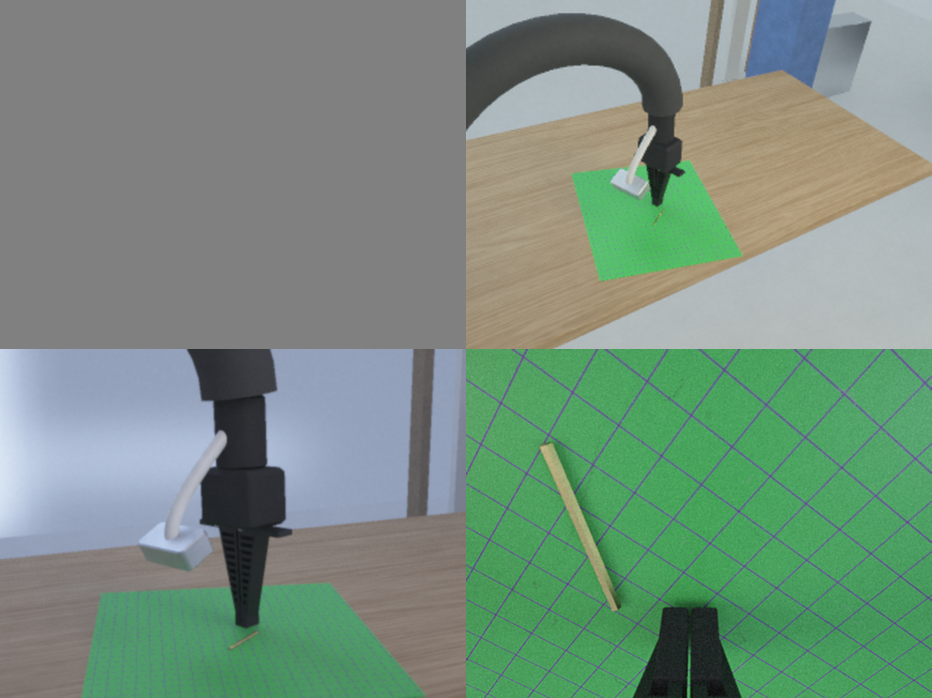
point [878, 560] vs point [923, 388], which is further away
Answer:
point [878, 560]
For this image, determine the depth of point [918, 534]. In cm, please.
Answer:
10.1 centimeters
closer to camera: point [906, 544] or point [523, 675]?
Answer:
point [906, 544]
What's the distance to point [867, 492] from the camera position? In cm, please.
Answer:
9.5 centimeters
Range to point [767, 615]? In cm, please.
Answer:
11.5 centimeters
